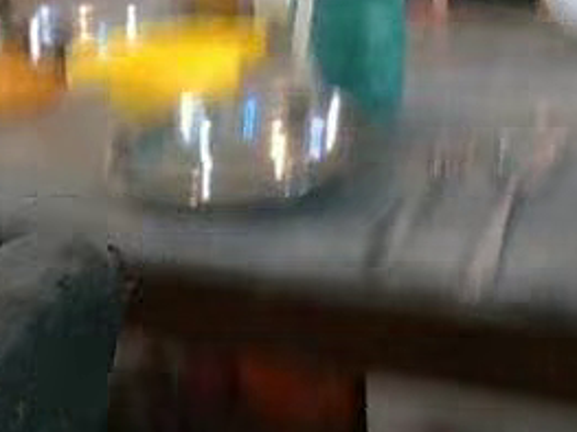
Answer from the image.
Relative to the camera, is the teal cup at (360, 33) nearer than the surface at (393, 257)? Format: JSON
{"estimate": false}
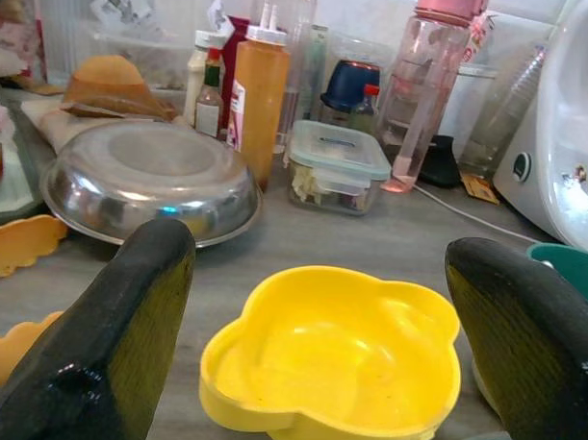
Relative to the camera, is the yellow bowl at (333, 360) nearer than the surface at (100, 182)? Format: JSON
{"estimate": true}
